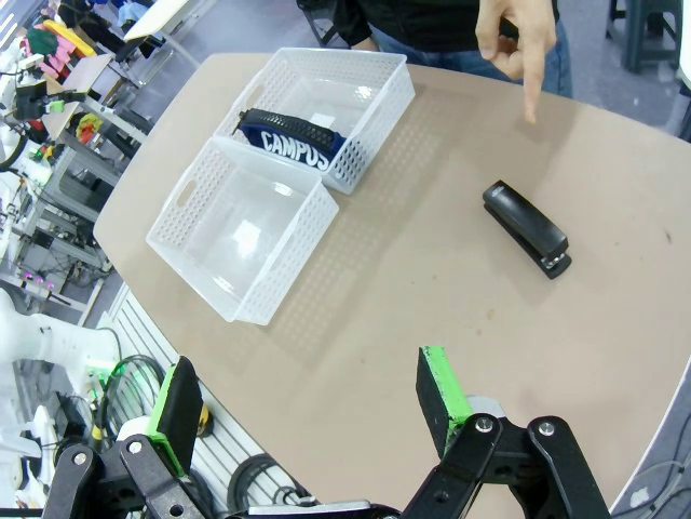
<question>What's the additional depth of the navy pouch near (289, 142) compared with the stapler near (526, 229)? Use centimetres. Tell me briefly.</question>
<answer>19.0 centimeters, approximately.</answer>
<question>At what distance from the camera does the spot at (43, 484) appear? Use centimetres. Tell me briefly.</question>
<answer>Depth: 78.6 centimeters.</answer>
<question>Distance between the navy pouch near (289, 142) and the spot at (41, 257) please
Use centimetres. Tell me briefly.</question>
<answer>Around 328.4 centimeters.</answer>
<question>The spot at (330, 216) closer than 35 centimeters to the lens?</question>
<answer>No</answer>
